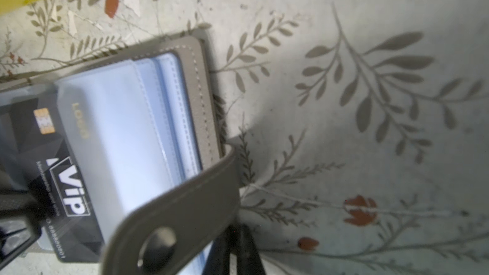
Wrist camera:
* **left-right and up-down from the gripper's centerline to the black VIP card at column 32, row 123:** 97 millimeters left; 39 millimeters up.
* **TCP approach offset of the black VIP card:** 28 millimeters.
